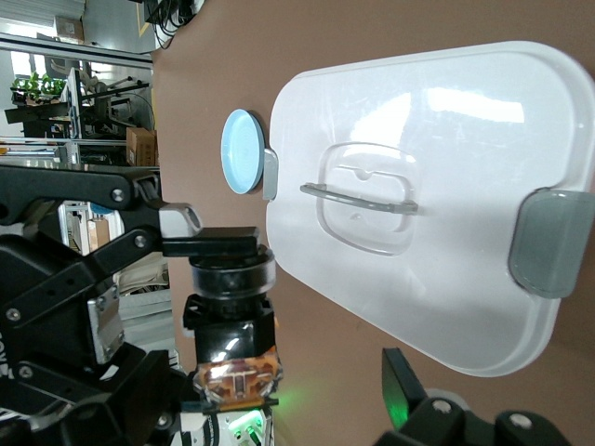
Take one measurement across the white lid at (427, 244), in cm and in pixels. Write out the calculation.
Real span ≈ 23.7 cm
Edge pixels: (423, 352), (436, 52)
Span in pixels = √((436 − 423)² + (352 − 52)²) = 300 px
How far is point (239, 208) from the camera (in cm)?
87.9
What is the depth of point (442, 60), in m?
0.26
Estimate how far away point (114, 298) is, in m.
0.22
